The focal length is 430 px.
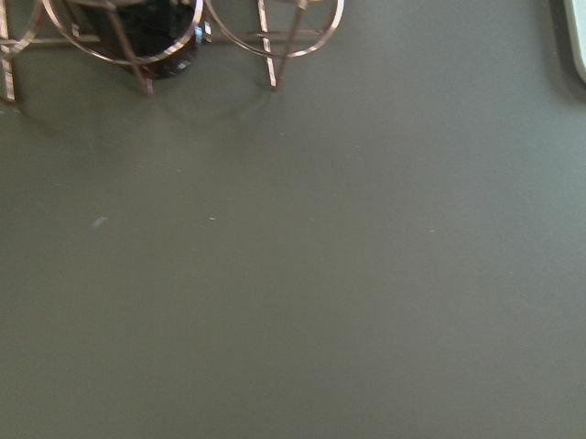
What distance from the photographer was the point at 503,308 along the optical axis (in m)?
0.338

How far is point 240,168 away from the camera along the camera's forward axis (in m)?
0.308

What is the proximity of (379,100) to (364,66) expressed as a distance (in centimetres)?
2.9

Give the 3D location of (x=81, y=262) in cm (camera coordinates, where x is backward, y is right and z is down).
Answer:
(-28.2, -14.1, 2.7)

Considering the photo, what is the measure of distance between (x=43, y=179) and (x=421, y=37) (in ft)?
0.994

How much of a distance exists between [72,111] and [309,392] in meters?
0.255

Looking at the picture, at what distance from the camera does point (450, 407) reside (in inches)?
12.71

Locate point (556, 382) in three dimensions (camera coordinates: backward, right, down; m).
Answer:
(-0.341, 0.212, 0.130)

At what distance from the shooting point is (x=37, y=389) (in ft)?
0.885

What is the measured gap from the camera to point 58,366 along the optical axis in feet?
0.897

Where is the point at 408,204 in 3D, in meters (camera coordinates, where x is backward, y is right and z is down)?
(-0.330, 0.089, -0.014)

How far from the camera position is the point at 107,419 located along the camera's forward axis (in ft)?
0.904

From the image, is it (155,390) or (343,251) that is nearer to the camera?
(155,390)

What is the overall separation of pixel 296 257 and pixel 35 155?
0.189 metres

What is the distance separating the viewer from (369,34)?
0.336 m

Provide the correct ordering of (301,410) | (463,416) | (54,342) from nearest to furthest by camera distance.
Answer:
(54,342), (301,410), (463,416)

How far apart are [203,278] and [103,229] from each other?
0.074m

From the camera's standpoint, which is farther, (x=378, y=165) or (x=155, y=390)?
(x=378, y=165)

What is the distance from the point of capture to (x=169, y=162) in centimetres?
29.9

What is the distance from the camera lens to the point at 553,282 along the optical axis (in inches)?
13.73

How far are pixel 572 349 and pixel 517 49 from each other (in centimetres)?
25.5

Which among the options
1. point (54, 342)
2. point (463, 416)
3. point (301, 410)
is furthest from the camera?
point (463, 416)

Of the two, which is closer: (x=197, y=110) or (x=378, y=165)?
(x=197, y=110)
